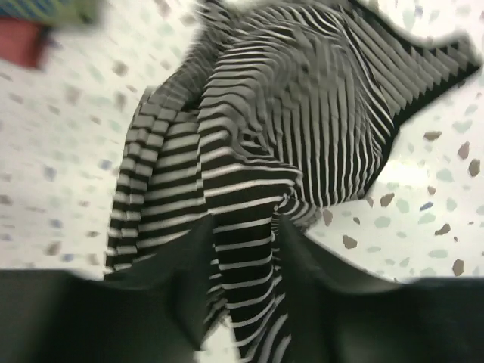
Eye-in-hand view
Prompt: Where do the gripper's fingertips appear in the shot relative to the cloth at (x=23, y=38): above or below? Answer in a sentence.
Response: In the shot, the gripper's fingertips are below the cloth at (x=23, y=38).

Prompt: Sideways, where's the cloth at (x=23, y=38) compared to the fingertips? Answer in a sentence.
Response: The lateral move that lines the hand up with the cloth at (x=23, y=38) is 0.304 m left.

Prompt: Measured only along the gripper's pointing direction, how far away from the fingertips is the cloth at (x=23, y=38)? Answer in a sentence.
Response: To be level with the cloth at (x=23, y=38), the gripper must still advance 0.326 m.

